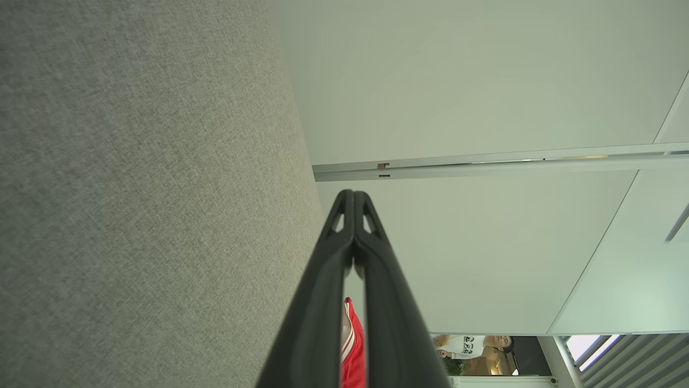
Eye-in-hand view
Prompt: How far from the camera would you say the garment at (352, 350) is? Measure in millimetres. Tell me briefly.
Response: The garment at (352, 350) sits about 493 mm away.

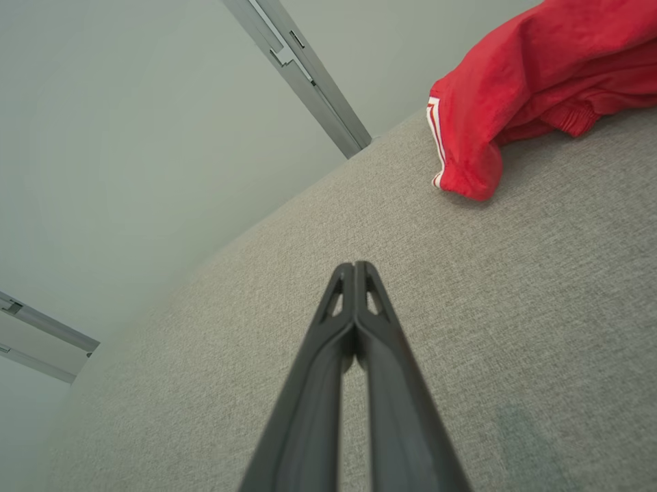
Prompt: How far from the camera would you say the garment at (562, 76) is? Measure in millimetres. Tell me briefly.
Response: The garment at (562, 76) sits about 180 mm away.

